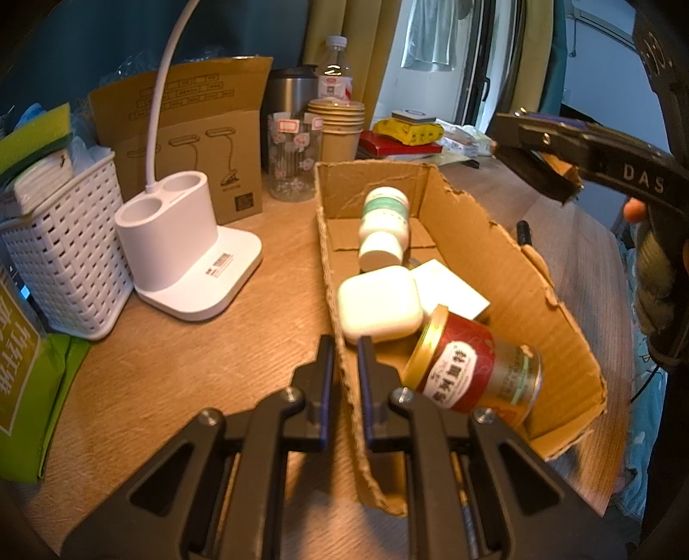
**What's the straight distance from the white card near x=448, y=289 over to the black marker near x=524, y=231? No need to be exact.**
I get 8 in.

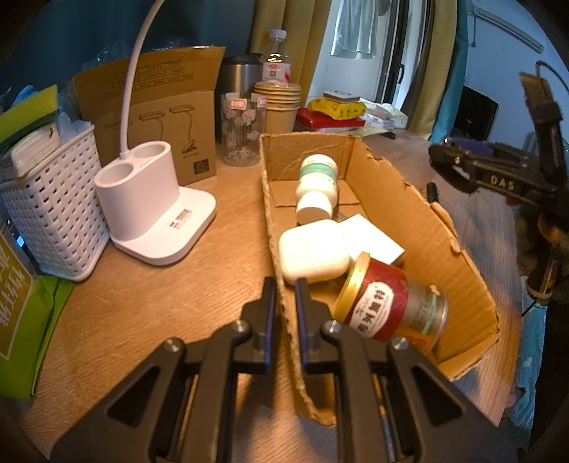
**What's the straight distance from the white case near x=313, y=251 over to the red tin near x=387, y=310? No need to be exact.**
I get 3 in.

